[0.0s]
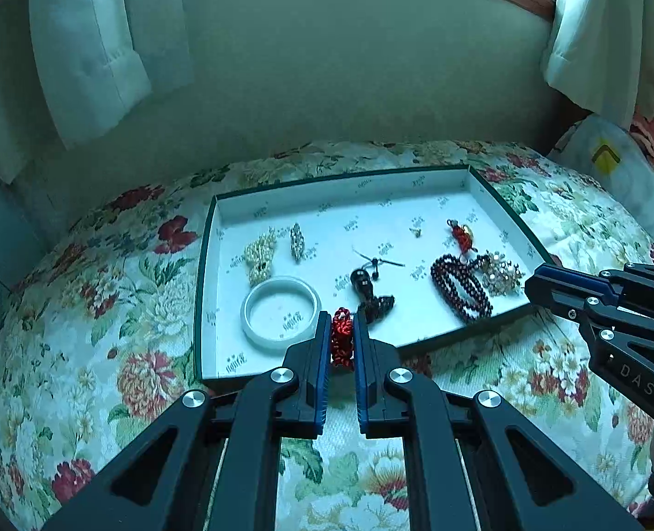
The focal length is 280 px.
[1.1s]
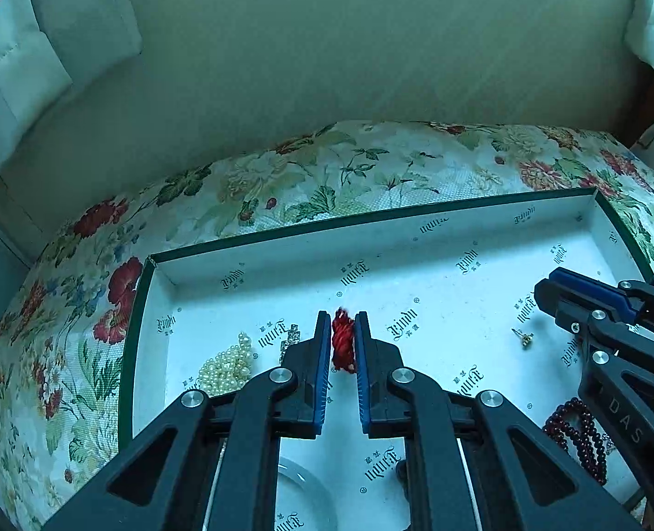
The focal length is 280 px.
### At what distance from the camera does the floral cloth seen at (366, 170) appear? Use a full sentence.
In this image, the depth of the floral cloth seen at (366, 170) is roughly 0.226 metres.

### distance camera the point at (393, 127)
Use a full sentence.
The camera sees the point at (393, 127) at a depth of 0.265 metres.

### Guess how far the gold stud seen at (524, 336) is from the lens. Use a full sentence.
From where the picture was taken, the gold stud seen at (524, 336) is about 0.130 metres away.

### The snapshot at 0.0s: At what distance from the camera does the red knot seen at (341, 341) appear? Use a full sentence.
As far as I can tell, the red knot seen at (341, 341) is 0.120 metres from the camera.

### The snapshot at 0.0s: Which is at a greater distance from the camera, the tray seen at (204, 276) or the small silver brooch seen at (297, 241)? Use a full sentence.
Given the tray seen at (204, 276) and the small silver brooch seen at (297, 241), the farther one from the lens is the small silver brooch.

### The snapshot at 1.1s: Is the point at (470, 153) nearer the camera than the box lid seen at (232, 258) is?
No

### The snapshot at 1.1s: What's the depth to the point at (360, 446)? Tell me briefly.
The point at (360, 446) is at a depth of 0.116 metres.

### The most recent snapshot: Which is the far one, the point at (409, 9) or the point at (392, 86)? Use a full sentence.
Of the pair the point at (409, 9) and the point at (392, 86), the one farther out is the point at (392, 86).

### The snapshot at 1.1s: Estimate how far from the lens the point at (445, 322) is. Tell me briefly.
The scene depth at the point at (445, 322) is 0.145 metres.

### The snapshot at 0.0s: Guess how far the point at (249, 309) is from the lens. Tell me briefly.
The point at (249, 309) is at a depth of 0.240 metres.

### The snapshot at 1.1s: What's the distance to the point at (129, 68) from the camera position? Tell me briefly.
The depth of the point at (129, 68) is 0.209 metres.

